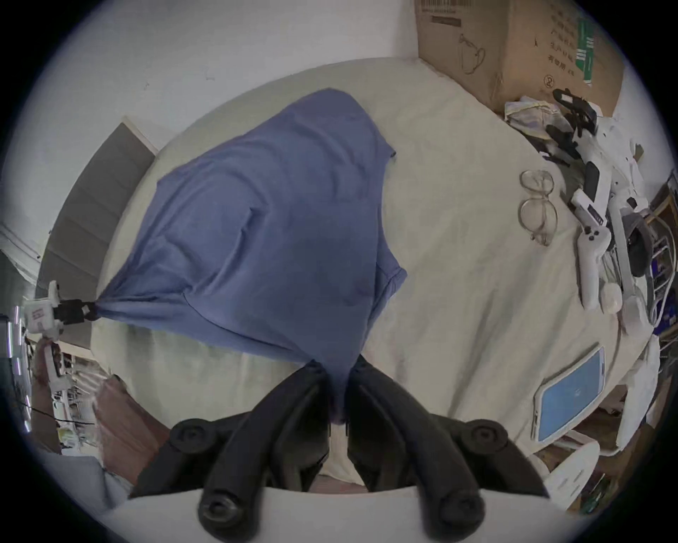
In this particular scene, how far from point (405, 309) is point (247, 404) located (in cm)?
20.1

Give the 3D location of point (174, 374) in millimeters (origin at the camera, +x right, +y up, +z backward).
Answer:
(-250, -156, -211)

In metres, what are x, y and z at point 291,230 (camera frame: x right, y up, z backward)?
(-0.056, 0.049, -0.230)

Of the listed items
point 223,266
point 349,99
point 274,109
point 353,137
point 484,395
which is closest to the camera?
point 484,395

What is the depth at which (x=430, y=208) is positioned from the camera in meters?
0.210

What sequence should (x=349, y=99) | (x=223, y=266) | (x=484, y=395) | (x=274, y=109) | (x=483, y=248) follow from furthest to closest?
(x=274, y=109) > (x=349, y=99) > (x=223, y=266) > (x=483, y=248) > (x=484, y=395)

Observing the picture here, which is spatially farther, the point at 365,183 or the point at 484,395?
the point at 365,183

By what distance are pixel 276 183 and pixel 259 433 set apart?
0.286m

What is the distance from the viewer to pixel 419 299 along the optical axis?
0.590 ft

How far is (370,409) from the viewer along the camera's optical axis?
0.066 m

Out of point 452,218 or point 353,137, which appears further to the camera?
point 353,137

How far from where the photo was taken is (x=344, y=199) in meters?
0.228

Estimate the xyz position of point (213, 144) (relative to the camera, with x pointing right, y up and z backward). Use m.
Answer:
(-0.352, 0.358, -0.418)

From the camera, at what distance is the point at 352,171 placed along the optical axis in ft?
0.780

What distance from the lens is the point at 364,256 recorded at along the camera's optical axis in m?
0.200

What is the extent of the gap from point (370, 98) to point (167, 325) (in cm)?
57.8

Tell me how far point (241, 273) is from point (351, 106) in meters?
0.356

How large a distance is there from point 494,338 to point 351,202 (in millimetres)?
212

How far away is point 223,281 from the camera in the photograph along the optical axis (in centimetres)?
22.5

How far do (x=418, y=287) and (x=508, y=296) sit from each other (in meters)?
0.103

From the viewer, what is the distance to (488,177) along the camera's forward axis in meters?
0.209

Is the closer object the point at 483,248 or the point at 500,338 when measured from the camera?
the point at 500,338

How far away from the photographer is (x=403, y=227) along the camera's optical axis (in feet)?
0.684
